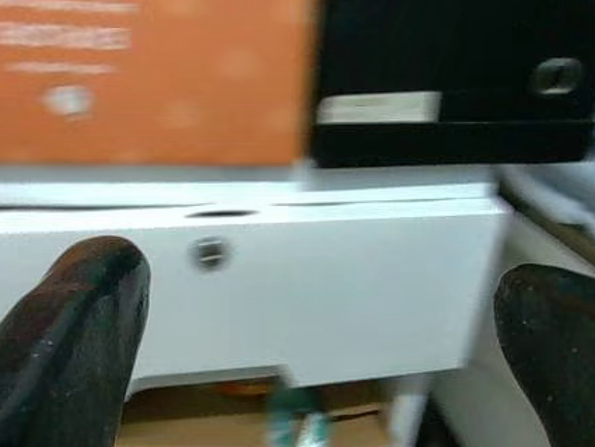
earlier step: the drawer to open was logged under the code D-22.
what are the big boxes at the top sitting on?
a white cabinet or drawer unit
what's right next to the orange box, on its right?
a black box-like thing with a pale label is next to it.
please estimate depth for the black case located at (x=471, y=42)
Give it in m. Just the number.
0.345
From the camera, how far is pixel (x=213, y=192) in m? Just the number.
0.375
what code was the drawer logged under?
it was D-22
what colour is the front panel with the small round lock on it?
the panel is white.
